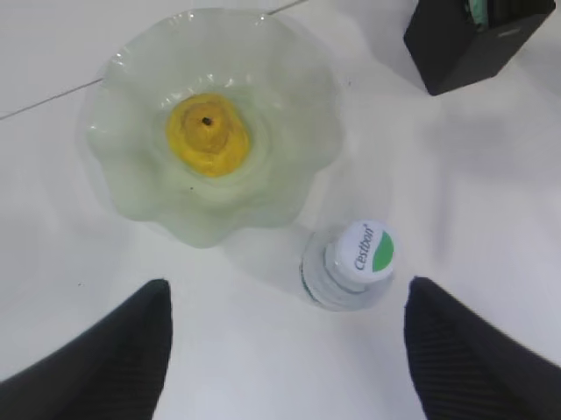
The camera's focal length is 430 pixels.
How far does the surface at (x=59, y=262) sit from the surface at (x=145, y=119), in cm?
15.3 centimetres
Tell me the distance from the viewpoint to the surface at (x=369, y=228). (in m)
0.223 metres
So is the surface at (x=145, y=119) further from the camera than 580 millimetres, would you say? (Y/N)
N
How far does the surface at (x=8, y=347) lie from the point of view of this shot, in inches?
14.8 inches
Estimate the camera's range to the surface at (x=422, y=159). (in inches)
16.5 inches
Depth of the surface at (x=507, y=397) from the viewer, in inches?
2.7 inches
